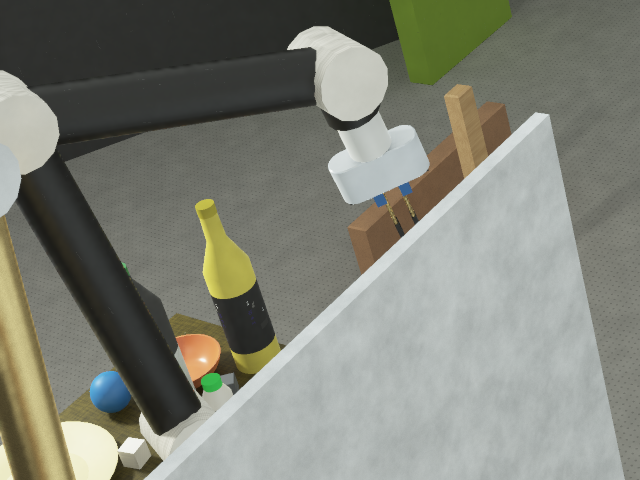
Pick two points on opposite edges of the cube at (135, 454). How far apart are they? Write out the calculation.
True span: about 4.4 cm
Edge pixels: (122, 444), (145, 462)
Apparent span = sqrt((145 - 122)^2 + (462 - 444)^2) = 29 px
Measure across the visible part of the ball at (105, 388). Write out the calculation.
True span: about 6.3 cm
Edge pixels: (98, 376), (118, 410)
Apparent span = sqrt((118 - 98)^2 + (410 - 376)^2) = 39 px
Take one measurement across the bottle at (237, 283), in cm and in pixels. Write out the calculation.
True span: about 7.4 cm
Edge pixels: (210, 293), (255, 277)
Apparent span = sqrt((255 - 210)^2 + (293 - 277)^2) = 48 px
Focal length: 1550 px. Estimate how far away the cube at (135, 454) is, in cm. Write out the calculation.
Distance = focal length * true span / apparent span = 1550 * 4.4 / 29 = 235.2 cm
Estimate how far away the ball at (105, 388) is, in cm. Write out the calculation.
Distance = focal length * true span / apparent span = 1550 * 6.3 / 39 = 250.4 cm
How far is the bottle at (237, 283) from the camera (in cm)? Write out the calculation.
Distance = focal length * true span / apparent span = 1550 * 7.4 / 48 = 239.0 cm
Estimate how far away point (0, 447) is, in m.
2.450
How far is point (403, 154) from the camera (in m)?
2.155
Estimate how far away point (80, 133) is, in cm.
191.9
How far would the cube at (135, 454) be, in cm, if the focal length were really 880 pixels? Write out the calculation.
Distance = focal length * true span / apparent span = 880 * 4.4 / 29 = 133.5 cm
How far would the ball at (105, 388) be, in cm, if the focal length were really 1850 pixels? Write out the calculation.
Distance = focal length * true span / apparent span = 1850 * 6.3 / 39 = 298.8 cm
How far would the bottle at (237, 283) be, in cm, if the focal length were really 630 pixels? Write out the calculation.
Distance = focal length * true span / apparent span = 630 * 7.4 / 48 = 97.1 cm
